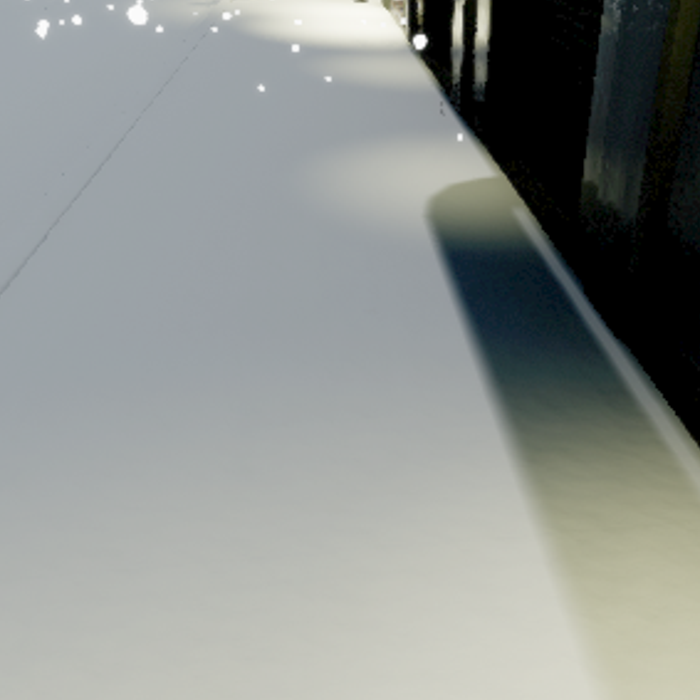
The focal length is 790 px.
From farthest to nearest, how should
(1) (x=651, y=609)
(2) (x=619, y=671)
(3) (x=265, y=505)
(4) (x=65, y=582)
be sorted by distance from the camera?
(3) (x=265, y=505) → (4) (x=65, y=582) → (1) (x=651, y=609) → (2) (x=619, y=671)

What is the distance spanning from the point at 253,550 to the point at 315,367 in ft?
6.24

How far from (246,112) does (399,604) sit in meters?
10.7

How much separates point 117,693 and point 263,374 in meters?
2.66

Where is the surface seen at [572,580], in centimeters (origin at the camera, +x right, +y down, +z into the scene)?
(115, 118, 390)

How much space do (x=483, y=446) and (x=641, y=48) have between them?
308cm

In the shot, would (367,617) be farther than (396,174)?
No

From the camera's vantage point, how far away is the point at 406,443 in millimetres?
5016

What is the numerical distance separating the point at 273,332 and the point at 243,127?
22.0 ft

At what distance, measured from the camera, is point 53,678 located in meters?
3.59

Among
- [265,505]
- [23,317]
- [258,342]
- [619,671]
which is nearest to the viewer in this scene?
[619,671]

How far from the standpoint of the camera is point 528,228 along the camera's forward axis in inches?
332

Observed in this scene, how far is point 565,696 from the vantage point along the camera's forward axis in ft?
10.9

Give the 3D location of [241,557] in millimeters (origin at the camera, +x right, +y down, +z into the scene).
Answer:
(-529, 1077, 4191)

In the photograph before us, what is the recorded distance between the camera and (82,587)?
408 centimetres

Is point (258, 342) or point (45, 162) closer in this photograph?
point (258, 342)

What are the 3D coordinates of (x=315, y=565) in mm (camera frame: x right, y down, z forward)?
(-151, 1108, 4105)

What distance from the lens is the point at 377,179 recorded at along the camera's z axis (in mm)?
9993

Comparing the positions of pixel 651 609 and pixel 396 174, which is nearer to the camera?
pixel 651 609

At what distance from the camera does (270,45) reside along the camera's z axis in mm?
19161

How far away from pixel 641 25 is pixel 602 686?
14.6 ft

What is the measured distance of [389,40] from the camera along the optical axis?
20.4 metres

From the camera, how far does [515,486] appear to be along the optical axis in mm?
4584
